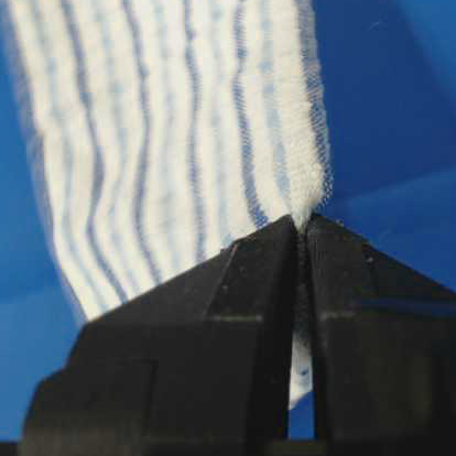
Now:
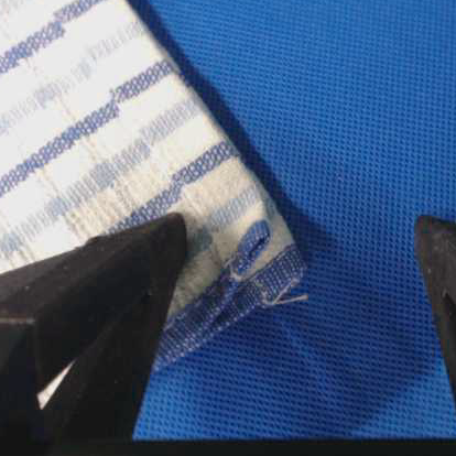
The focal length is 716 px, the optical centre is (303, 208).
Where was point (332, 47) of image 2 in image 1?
out of view
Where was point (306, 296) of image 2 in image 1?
out of view
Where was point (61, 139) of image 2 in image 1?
out of view
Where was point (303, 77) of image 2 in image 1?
out of view
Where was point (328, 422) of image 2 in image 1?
out of view
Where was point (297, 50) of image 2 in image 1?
out of view
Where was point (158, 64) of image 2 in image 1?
out of view
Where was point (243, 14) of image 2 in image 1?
out of view
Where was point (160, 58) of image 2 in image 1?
out of view
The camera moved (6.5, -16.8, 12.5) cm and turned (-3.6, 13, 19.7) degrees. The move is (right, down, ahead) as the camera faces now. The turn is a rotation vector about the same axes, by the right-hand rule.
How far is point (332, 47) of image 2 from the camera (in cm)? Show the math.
In image 1: out of view, so can't triangulate
Depth: about 19.3 cm
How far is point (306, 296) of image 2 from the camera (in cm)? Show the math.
In image 1: out of view, so can't triangulate
Depth: about 17.6 cm
